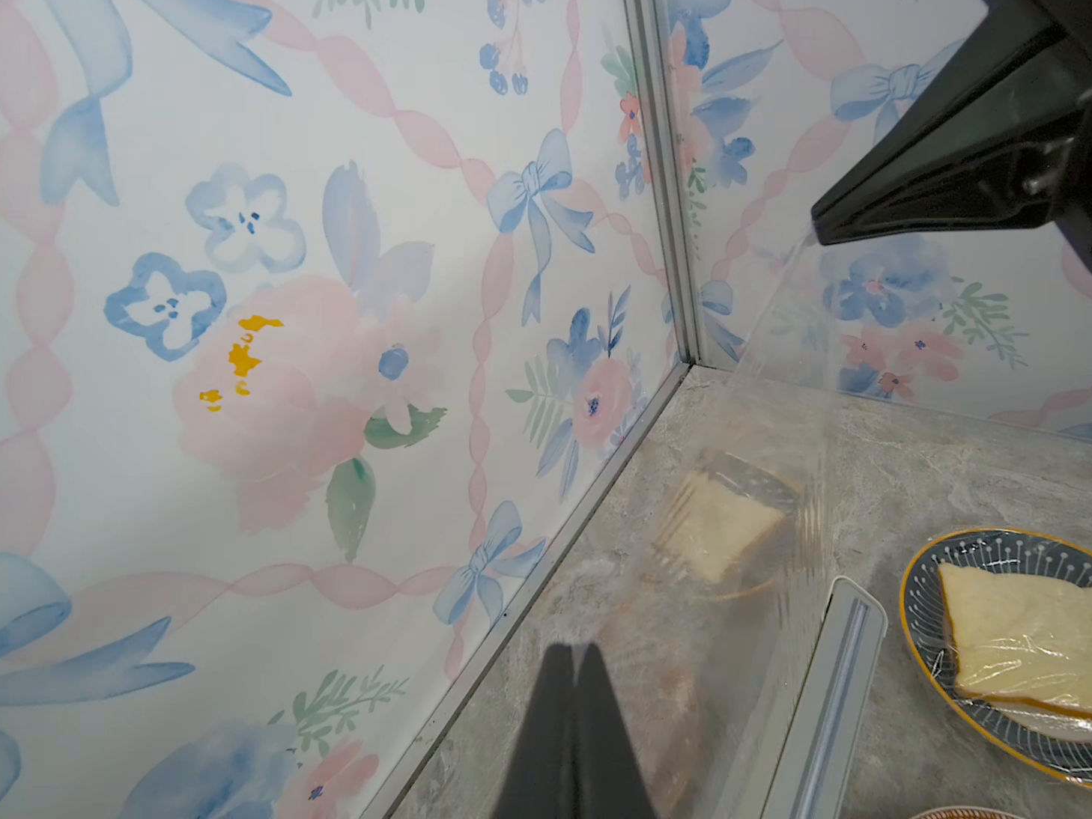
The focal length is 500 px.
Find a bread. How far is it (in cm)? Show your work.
Position in the image: (1060, 645)
Edges: (1048, 708), (1069, 582)
Size in pixels = √((1069 − 1048)² + (708 − 582)²) = 128 px
Actual size ≈ 11.2 cm
Depth = focal length × actual size / size in pixels = 500 × 11.2 / 128 = 43.8 cm
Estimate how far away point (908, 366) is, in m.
0.70
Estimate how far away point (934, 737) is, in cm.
42.4
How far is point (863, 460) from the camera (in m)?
0.64
